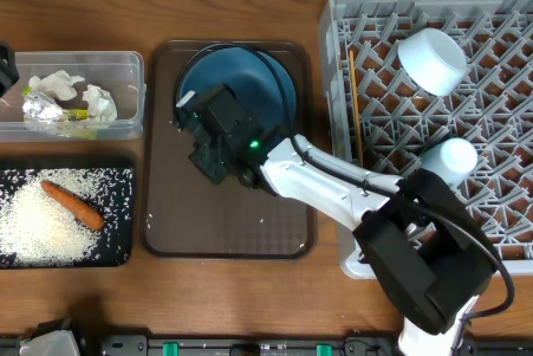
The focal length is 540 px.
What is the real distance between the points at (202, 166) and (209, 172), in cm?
1.5
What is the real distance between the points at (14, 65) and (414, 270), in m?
0.425
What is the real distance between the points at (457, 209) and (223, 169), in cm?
40.3
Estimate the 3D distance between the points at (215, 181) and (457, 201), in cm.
40.6
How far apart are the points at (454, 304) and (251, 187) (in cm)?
26.7
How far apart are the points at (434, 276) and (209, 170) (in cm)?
41.0
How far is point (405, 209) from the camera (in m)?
0.505
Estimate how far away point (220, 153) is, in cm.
77.3
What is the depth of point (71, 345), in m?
0.677
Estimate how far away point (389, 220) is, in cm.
47.1
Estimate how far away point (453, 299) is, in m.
0.475
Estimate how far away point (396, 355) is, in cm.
71.5
